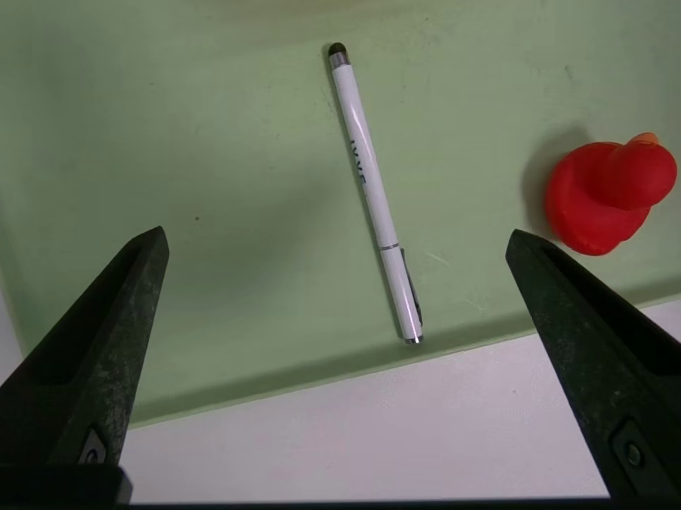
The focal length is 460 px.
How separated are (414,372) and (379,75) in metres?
0.141

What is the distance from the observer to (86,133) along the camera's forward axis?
19.6 cm

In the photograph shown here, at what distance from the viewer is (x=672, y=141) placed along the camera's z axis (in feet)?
0.745

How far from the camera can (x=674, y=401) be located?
74 millimetres

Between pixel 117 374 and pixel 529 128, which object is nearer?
pixel 117 374

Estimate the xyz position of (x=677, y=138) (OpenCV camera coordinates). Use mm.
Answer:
(158, -55, 227)

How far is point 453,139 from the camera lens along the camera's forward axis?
21.5 cm

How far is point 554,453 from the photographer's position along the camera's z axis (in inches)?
9.41

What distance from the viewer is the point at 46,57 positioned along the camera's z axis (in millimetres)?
190

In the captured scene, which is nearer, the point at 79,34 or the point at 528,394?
the point at 79,34

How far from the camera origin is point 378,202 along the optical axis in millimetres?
207

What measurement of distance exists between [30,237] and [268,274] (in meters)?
0.111

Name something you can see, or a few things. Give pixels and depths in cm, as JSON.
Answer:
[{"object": "small red rubber duck", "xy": [609, 192], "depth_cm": 19.4}]

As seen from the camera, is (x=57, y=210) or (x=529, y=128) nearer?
(x=57, y=210)

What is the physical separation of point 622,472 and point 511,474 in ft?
0.576

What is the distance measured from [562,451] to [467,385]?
0.062 m

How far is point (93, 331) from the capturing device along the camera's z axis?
81 mm

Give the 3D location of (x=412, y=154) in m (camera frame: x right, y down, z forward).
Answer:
(0.033, -0.046, 0.214)
